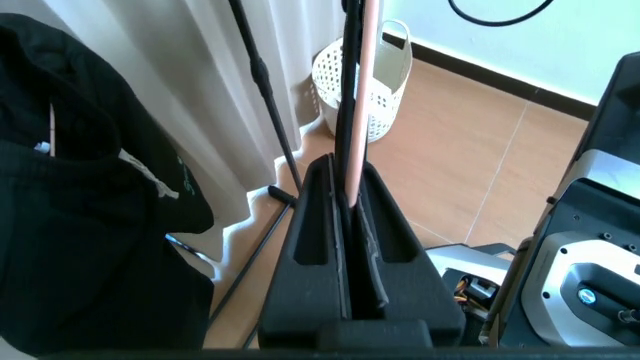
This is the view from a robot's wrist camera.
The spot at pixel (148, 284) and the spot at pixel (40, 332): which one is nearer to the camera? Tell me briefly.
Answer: The spot at pixel (40, 332) sits closer.
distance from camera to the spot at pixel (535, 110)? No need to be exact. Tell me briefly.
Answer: Approximately 149 cm.
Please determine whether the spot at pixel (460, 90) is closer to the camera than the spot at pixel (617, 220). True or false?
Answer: false
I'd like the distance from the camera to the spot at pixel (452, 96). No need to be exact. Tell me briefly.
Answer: I'd estimate 158 cm.
